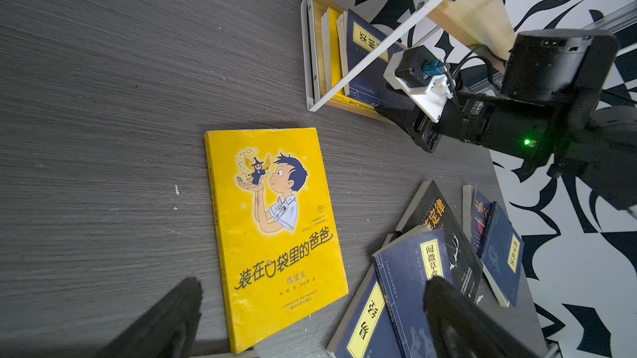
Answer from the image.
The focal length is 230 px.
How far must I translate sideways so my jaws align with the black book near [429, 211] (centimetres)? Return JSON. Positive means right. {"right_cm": 22.9}
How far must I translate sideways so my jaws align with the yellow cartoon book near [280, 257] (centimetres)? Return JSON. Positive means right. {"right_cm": -3.3}
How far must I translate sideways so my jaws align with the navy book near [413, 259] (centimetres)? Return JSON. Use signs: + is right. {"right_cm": 16.3}
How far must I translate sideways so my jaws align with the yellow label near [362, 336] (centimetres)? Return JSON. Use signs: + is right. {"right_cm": 6.8}
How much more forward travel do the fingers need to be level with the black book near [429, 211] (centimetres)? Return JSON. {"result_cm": 29.3}
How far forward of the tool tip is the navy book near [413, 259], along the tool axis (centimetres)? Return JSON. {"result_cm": 20.0}
